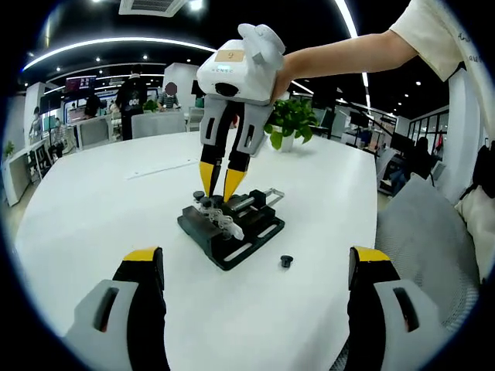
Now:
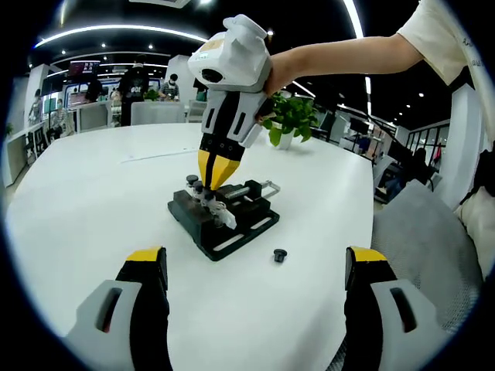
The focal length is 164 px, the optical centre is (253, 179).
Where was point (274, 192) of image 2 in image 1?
[278, 198]
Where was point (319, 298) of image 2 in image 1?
[325, 300]
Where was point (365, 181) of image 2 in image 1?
[368, 178]
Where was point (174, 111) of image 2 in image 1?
[174, 120]
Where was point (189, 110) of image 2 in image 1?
[189, 118]
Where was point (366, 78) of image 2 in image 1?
[363, 72]
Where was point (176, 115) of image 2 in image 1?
[177, 124]
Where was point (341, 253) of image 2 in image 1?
[345, 254]
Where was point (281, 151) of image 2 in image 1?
[283, 153]
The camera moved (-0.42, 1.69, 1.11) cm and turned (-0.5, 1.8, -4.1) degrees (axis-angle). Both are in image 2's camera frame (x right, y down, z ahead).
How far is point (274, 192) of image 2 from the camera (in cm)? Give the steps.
Same point in image 1: (278, 198)
Lens distortion: small
With the camera's turn undone = (278, 198) rotated by (0.5, -1.8, 4.1) degrees = (271, 198)
Shift in y = 198 − 192 = 6 px, too small to triangulate
Estimated depth ≈ 38.8 cm
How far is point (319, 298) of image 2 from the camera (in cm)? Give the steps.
Same point in image 1: (325, 300)
Lens distortion: too large to triangulate
Estimated depth ≈ 15.0 cm
